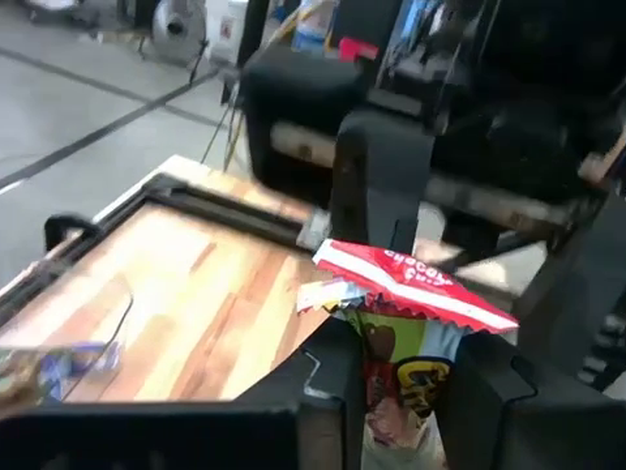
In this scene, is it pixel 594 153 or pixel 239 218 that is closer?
pixel 594 153

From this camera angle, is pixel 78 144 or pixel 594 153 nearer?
pixel 594 153

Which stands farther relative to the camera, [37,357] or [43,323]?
[43,323]

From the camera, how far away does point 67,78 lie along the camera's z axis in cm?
317.9

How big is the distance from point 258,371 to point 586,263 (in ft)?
1.646

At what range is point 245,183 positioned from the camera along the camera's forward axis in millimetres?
926

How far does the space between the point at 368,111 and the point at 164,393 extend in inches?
18.75

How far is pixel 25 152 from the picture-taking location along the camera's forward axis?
236.3cm

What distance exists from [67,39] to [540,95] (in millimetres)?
4489

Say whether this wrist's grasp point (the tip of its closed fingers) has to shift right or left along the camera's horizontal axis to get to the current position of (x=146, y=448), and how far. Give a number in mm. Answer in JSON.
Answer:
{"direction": "left", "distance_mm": 36}

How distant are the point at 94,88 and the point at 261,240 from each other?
2996mm

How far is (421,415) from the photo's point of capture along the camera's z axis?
83 millimetres

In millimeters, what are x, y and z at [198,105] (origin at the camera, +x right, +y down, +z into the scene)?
(-875, -1008, 3394)

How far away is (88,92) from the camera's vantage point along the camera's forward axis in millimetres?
3091

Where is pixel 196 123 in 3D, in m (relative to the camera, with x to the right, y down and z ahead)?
(-0.825, -0.798, 3.130)

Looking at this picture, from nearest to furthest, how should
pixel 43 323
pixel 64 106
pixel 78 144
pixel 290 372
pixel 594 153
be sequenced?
pixel 290 372 → pixel 594 153 → pixel 43 323 → pixel 78 144 → pixel 64 106

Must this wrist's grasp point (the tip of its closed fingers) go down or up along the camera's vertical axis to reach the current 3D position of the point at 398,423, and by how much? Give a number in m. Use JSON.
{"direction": "down", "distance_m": 0.018}

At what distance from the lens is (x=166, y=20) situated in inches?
144.97

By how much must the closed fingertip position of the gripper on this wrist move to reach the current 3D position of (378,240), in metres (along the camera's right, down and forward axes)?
(-0.003, -0.018, 0.013)

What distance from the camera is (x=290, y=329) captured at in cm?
63.1

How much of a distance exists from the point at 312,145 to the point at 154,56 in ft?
14.125

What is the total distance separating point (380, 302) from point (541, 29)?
0.103 metres

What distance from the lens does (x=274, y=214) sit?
831 mm

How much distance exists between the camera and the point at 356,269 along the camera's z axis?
2.97 inches

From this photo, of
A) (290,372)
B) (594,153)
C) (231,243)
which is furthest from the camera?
(231,243)

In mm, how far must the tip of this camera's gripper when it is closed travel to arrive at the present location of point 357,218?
39

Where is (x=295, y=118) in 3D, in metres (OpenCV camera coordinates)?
(-0.006, -0.041, 0.149)
